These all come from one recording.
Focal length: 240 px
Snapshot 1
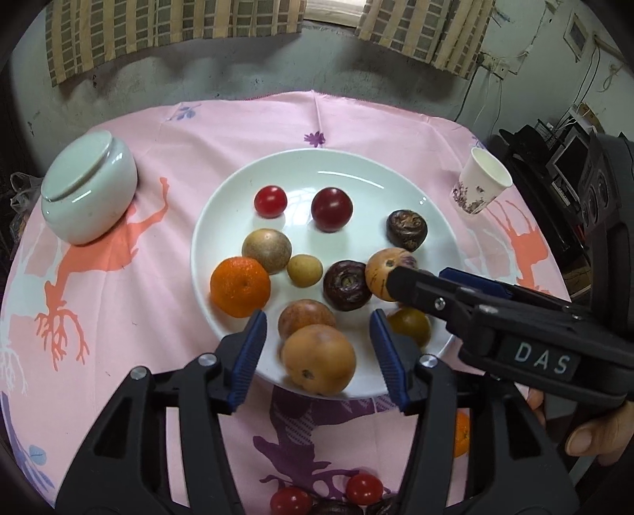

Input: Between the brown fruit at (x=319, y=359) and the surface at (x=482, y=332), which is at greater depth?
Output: the brown fruit at (x=319, y=359)
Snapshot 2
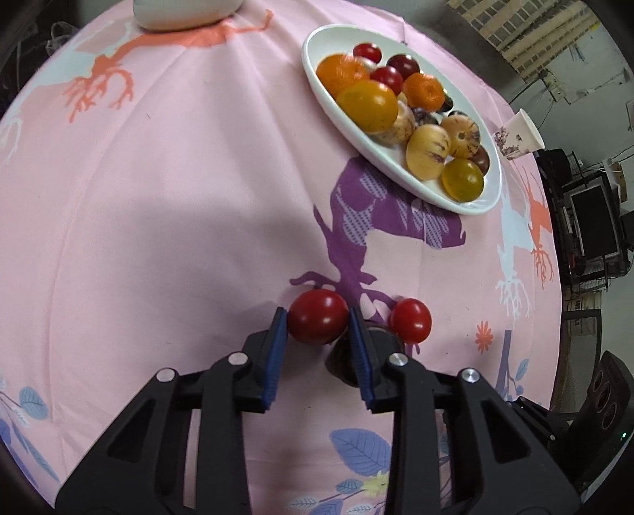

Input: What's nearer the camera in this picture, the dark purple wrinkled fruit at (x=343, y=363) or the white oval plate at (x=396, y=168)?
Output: the dark purple wrinkled fruit
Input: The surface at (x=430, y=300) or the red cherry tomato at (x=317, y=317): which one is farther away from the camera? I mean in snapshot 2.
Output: the surface at (x=430, y=300)
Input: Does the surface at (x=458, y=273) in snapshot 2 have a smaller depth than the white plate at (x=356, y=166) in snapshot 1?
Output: yes
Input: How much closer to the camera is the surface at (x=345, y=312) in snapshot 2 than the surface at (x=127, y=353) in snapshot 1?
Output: 0.024m
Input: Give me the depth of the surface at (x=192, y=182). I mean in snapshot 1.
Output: 0.244m
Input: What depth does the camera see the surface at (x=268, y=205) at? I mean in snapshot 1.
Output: 0.224m
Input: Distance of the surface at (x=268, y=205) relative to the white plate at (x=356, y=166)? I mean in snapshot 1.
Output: 0.121m
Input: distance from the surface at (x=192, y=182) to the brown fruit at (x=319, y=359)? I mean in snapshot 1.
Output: 0.233m
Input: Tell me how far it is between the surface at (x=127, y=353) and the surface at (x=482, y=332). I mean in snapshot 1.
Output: 0.239m
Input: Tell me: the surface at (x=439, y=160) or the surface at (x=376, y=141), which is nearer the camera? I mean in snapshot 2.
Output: the surface at (x=439, y=160)
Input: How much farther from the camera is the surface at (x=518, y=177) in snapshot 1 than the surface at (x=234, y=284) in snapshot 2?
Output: 0.701m
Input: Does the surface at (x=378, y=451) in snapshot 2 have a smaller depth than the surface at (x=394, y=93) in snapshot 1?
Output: yes
